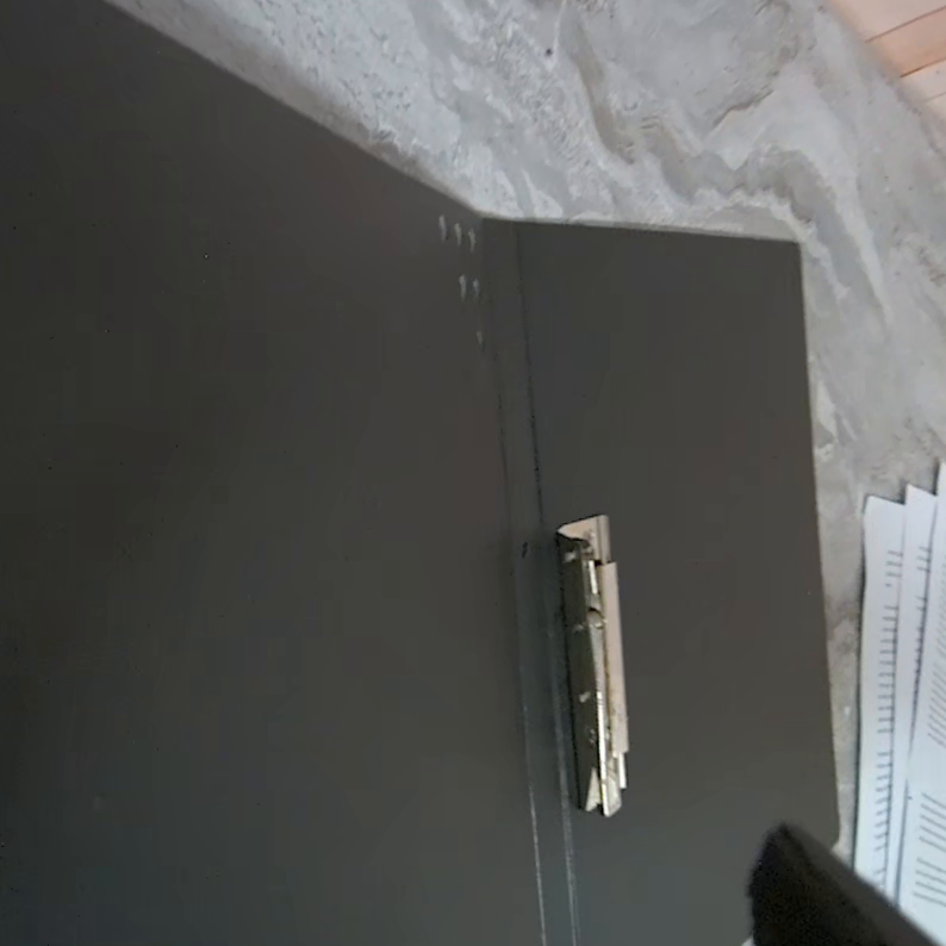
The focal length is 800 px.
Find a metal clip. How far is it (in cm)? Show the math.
Location: (584, 540)
Endpoints: (584, 520), (608, 815)
Size in pixels = sqrt((608 - 584)^2 + (815 - 520)^2) = 296 px
True size ≈ 10.6 cm
Distance from the camera = focal length * true size / size in pixels = 800 * 10.6 / 296 = 28.6 cm
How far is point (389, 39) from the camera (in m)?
0.25
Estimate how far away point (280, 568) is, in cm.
20.6
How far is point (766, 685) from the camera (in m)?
0.39
